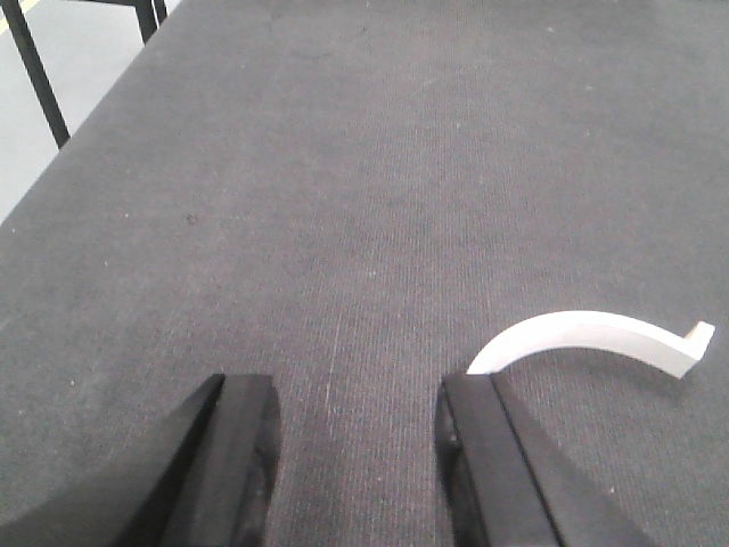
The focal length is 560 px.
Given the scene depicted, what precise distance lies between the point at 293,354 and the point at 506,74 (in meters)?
0.356

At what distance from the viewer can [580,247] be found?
37.3cm

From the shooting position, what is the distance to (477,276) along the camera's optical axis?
0.352 meters

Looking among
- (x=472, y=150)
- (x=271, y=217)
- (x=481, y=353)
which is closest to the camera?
(x=481, y=353)

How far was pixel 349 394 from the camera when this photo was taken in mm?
292

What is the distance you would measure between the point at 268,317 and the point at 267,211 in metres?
0.090

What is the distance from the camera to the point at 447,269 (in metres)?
0.355

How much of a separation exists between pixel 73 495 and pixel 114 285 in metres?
0.286

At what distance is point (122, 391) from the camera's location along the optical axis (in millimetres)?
291

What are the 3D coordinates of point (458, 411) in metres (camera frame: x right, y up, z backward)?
(0.017, -0.026, -0.090)

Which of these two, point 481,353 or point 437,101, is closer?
point 481,353

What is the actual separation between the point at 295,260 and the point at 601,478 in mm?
203

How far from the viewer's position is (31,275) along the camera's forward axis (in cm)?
34.3

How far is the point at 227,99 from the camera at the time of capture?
1.577 ft

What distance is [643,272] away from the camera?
0.361 m

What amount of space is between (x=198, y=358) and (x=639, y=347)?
238mm

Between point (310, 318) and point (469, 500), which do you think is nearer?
point (469, 500)

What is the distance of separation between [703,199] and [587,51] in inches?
8.63

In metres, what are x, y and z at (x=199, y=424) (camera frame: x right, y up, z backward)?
(-0.024, -0.027, -0.090)

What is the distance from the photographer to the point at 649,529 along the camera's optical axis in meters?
0.252

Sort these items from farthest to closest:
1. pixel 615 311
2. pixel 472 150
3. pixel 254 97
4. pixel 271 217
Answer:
pixel 254 97, pixel 472 150, pixel 271 217, pixel 615 311

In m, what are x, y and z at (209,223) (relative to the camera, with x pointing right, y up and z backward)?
(-0.094, 0.018, -0.376)
